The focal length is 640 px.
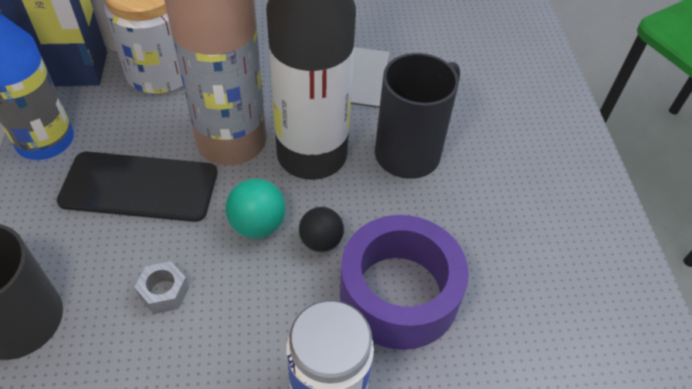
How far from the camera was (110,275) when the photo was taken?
594 millimetres

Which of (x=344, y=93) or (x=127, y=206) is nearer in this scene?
(x=344, y=93)

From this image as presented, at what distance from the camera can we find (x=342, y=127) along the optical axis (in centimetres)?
62.9

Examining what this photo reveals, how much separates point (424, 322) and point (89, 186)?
0.360 m

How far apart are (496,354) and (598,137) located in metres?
0.300

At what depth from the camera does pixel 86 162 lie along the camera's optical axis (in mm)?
662

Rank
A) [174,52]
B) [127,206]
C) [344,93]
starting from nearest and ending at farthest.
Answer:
1. [344,93]
2. [127,206]
3. [174,52]

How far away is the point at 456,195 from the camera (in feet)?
2.181

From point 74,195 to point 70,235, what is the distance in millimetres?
42

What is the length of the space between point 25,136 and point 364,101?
1.168ft

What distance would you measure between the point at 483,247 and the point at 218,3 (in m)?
0.332

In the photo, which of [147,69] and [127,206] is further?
[147,69]

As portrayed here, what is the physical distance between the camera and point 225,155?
66.5 cm

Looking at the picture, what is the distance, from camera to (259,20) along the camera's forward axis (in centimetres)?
82.2

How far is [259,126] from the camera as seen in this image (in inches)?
26.00

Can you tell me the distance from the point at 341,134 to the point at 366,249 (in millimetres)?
129

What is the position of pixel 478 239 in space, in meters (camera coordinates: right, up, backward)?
(0.130, -0.044, -0.633)

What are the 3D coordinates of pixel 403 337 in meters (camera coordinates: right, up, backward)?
(0.048, -0.120, -0.541)

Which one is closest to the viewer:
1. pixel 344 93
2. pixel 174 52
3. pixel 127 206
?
pixel 344 93

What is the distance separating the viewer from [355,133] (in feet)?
2.336

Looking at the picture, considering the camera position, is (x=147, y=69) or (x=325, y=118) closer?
(x=325, y=118)

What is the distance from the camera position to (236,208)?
23.07 inches

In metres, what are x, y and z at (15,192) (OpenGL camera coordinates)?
(-0.332, 0.002, -0.646)
